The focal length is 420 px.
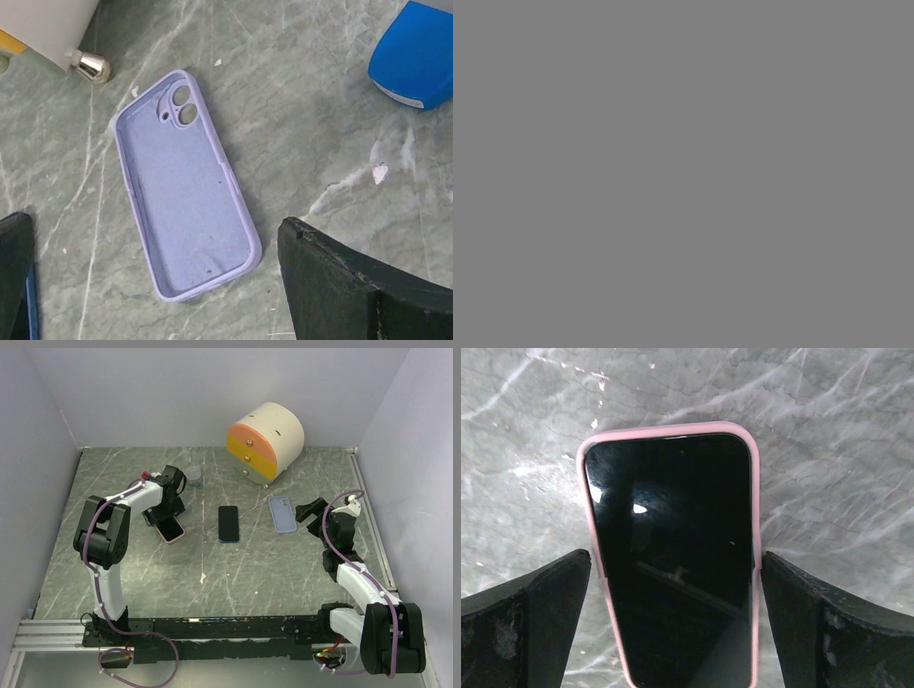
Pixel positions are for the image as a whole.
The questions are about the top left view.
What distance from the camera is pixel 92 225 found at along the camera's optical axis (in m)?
0.322

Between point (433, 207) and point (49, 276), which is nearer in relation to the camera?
point (433, 207)

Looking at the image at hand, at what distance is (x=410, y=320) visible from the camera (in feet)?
0.236

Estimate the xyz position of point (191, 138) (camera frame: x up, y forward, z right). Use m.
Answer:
(0.022, 0.291, -0.025)

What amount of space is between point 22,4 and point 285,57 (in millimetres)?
167

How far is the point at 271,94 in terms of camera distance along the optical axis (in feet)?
0.897

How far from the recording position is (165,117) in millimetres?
309

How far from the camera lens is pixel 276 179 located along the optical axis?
0.257 meters

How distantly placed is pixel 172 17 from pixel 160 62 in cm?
3.8

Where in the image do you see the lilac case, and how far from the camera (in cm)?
(189, 193), 28.1 cm

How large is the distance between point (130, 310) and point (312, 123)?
0.567ft

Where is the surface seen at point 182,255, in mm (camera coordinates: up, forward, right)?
(-55, 272, -29)

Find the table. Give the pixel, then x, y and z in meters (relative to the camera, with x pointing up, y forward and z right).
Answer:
(335, 135), at (0.019, 0.247, 0.060)

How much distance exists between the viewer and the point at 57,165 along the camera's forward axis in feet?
1.184

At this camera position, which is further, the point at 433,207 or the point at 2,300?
the point at 433,207

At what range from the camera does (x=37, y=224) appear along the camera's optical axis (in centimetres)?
35.5

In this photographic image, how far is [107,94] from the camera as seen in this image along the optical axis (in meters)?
0.350

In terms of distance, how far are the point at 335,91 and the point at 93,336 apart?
9.18 inches

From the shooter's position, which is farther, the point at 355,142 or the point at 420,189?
the point at 355,142
